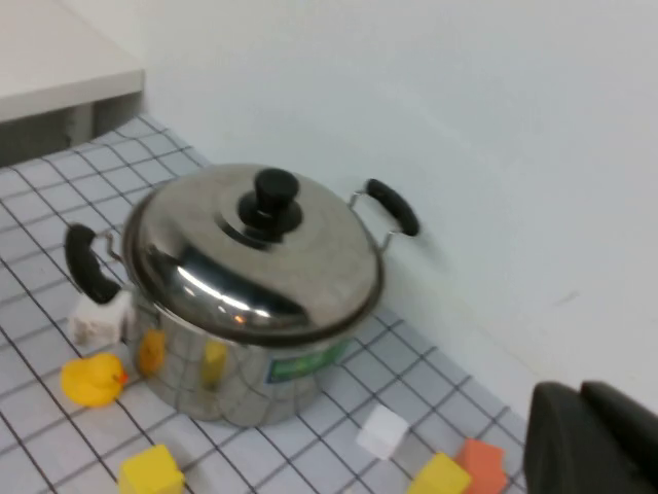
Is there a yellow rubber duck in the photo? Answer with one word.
Yes
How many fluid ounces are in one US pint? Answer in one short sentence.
One US pint is 16 US fluid ounces.
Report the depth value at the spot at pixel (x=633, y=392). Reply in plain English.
In this image, the depth of the spot at pixel (x=633, y=392) is roughly 0.570 m.
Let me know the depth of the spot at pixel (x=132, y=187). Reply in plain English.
The spot at pixel (x=132, y=187) has a depth from the camera of 0.767 m.
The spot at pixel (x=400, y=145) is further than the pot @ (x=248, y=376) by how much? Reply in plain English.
The extra depth of the spot at pixel (x=400, y=145) over the pot @ (x=248, y=376) is 0.141 m.
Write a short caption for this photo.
Lidded metal pot on a grid-patterned surface
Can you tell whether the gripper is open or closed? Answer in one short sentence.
It's hard to tell, because only a dark, blurry part that may be the gripper shows in the lower right corner.
